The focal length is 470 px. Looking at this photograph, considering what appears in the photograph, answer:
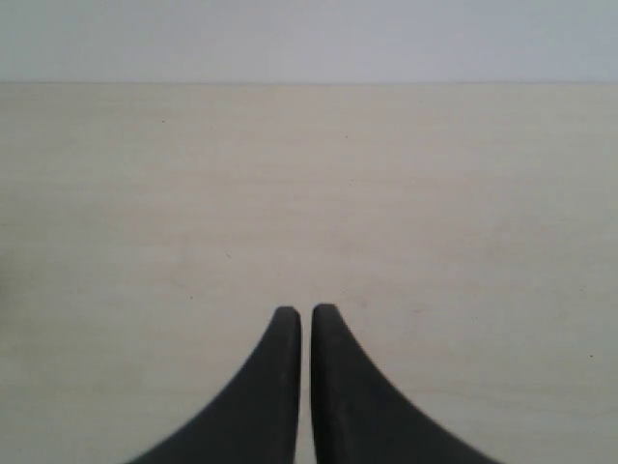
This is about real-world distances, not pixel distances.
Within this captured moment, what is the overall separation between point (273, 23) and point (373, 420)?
0.611 m

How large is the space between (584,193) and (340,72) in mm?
341

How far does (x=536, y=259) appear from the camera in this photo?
368 mm

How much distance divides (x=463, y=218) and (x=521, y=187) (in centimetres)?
7.9

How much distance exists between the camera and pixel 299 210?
430 mm

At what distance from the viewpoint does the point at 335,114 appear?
1.905ft

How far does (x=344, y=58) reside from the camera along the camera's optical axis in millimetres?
632

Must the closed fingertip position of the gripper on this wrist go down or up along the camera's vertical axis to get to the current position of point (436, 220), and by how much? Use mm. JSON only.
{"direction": "up", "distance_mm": 25}

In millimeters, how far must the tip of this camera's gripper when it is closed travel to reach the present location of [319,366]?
30

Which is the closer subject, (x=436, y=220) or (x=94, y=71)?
(x=436, y=220)

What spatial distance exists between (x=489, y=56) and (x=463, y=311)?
1.342 feet

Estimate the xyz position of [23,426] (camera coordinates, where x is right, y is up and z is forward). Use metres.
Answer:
(-0.163, -0.123, 0.276)

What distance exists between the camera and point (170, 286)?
36.0 cm

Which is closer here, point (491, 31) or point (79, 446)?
point (79, 446)

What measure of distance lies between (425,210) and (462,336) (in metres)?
0.137

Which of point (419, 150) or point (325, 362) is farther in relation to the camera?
point (419, 150)

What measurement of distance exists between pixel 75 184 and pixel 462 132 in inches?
16.17

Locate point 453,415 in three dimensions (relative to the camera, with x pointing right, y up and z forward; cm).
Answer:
(8.2, -11.4, 27.1)

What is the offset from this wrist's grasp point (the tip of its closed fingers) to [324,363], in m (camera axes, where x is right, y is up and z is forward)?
(0.004, 0.004, -0.032)

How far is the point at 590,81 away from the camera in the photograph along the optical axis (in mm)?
621

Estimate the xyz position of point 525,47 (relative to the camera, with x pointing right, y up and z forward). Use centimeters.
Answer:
(27.3, 20.7, 60.2)

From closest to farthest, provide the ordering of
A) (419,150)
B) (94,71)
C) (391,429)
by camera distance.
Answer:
(391,429), (419,150), (94,71)

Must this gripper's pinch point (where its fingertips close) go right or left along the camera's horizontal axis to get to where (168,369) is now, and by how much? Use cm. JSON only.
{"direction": "left", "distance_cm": 8.7}

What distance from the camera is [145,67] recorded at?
66.6 cm

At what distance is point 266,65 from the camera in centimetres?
64.7

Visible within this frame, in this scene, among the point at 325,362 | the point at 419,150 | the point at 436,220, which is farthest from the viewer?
the point at 419,150

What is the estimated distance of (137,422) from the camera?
27.5 centimetres
